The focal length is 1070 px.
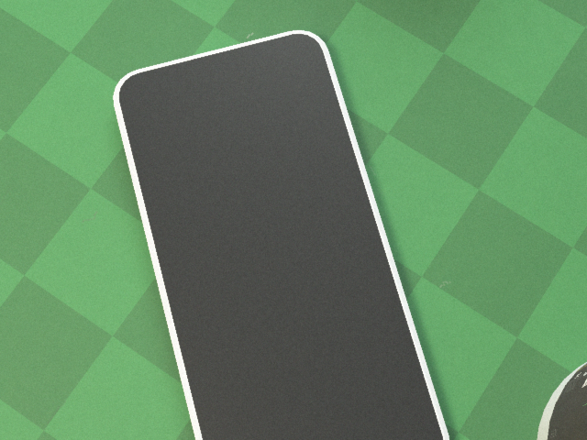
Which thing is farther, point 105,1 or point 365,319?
point 105,1

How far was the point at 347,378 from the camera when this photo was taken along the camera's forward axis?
0.318m

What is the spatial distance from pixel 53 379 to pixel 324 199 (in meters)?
0.100

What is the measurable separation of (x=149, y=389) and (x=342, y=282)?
67mm

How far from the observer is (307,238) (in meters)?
0.331

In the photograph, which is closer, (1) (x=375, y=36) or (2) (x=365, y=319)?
(2) (x=365, y=319)

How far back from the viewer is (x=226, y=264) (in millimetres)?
329

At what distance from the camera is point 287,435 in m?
0.314

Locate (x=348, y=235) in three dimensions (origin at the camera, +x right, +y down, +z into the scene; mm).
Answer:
(17, 5, 331)

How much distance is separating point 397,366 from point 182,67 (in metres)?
0.119

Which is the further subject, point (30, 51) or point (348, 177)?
point (30, 51)

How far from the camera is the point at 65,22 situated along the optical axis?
14.25 inches

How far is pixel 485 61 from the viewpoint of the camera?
0.357 meters

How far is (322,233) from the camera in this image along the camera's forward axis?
33.1 centimetres

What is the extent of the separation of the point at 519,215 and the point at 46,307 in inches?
6.00

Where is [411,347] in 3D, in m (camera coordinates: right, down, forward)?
(0.035, 0.038, 0.321)

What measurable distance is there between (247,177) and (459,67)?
8.2 centimetres

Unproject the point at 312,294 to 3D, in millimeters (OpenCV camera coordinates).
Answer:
(6, 23, 326)

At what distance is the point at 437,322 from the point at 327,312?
35 mm

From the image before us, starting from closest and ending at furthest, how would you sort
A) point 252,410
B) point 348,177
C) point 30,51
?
1. point 252,410
2. point 348,177
3. point 30,51

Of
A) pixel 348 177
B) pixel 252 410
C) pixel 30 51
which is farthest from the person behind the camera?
pixel 30 51

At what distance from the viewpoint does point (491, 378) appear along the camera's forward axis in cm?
32.6

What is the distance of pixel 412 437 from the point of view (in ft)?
1.028
